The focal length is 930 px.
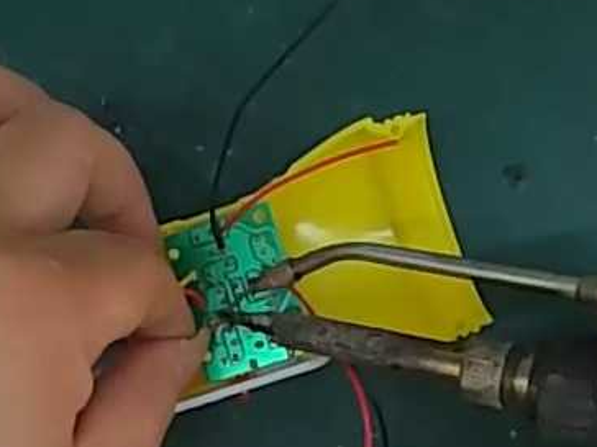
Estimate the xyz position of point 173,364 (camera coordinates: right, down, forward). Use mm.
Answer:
(-25, 28, 186)

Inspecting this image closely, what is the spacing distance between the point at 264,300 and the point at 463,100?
7.5 cm

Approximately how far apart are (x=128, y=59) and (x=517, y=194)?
0.337 feet

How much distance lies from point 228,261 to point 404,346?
47 millimetres

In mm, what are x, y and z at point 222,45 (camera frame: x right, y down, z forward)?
(-19, -45, 239)

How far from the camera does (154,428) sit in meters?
0.172

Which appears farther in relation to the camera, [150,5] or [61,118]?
[150,5]

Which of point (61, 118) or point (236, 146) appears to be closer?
point (61, 118)

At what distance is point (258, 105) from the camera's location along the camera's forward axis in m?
0.237

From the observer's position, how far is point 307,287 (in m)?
0.224

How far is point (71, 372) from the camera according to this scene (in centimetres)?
13.9

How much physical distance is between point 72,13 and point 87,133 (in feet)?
0.249

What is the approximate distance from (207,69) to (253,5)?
0.064ft

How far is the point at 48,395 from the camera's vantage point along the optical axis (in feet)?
0.440

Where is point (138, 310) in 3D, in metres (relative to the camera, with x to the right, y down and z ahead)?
(-0.028, 0.015, 0.160)

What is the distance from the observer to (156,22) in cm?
23.9

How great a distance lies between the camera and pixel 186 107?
0.237 metres

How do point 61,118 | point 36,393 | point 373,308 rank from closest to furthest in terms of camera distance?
1. point 36,393
2. point 61,118
3. point 373,308

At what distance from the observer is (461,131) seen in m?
0.237

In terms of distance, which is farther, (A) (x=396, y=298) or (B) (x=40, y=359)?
(A) (x=396, y=298)

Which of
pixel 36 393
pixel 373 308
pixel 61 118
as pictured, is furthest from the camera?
pixel 373 308

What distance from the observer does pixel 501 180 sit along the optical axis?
23.5 cm

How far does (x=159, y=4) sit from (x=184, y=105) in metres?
0.027
